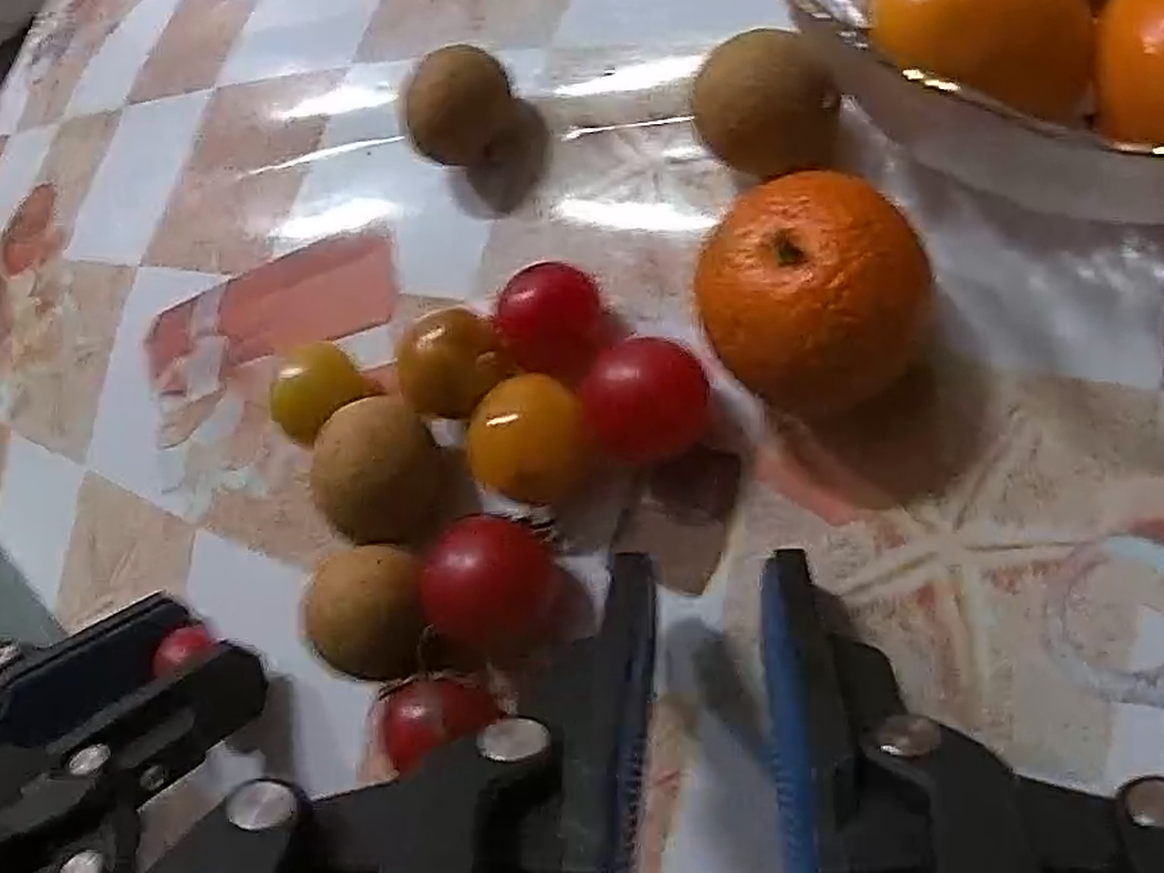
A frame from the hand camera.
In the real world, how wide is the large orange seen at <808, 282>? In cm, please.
3.5 cm
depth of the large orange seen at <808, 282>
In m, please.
0.112 m
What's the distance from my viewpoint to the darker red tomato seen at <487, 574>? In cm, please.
12.5 cm
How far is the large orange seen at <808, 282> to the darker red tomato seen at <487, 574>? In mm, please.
67 mm
